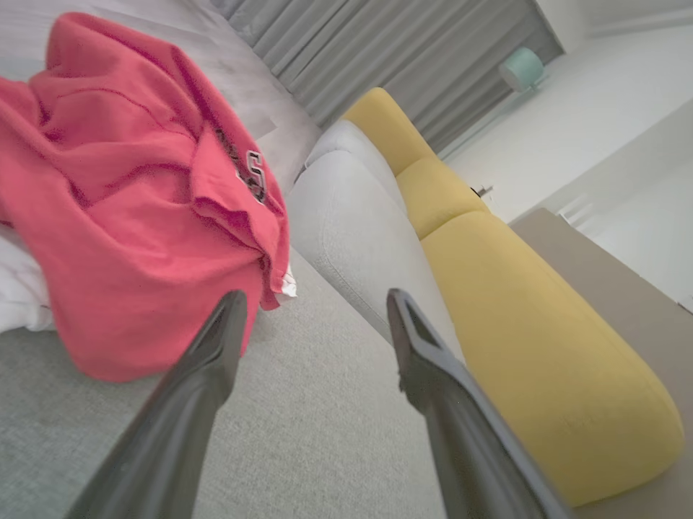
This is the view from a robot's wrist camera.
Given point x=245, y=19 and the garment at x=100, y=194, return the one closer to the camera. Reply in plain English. The garment at x=100, y=194 is closest.
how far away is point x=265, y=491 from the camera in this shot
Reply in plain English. 0.19 metres or so.
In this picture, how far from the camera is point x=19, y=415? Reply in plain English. I'd estimate 0.13 metres.
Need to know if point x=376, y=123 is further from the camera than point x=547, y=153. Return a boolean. True
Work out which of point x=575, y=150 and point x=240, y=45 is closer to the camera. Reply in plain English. Point x=575, y=150 is closest.
